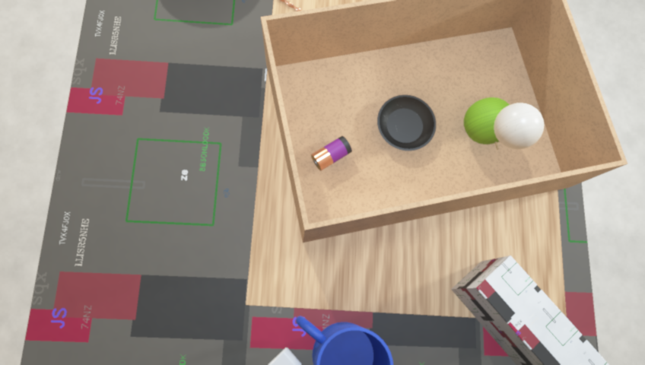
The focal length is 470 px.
The ball near (x=519, y=126) has a depth from the camera of 55.1 centimetres.
The mug near (x=346, y=344) has a depth from the camera of 58.5 centimetres.
The battery near (x=331, y=153) has a depth from the camera of 61.8 centimetres.
The bowl near (x=406, y=122) has a depth from the camera of 65.8 centimetres.
The surface at (x=286, y=199) has a depth from the camera of 62.9 centimetres.
